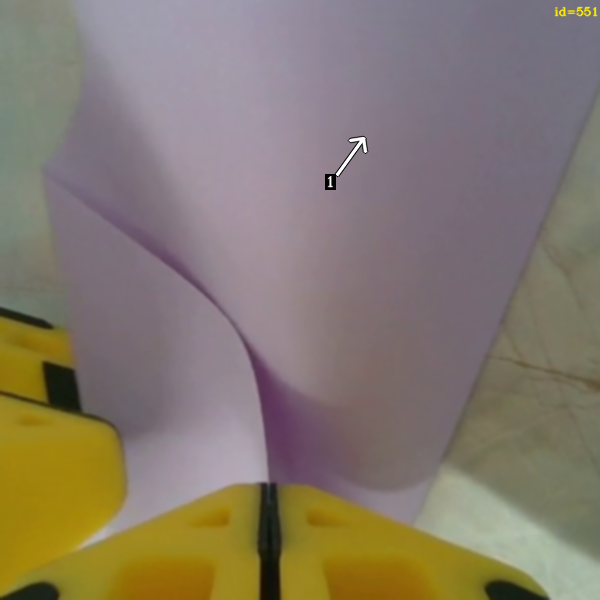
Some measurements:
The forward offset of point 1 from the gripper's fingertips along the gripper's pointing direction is 2.7 centimeters.
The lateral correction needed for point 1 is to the right.
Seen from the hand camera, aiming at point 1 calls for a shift up.
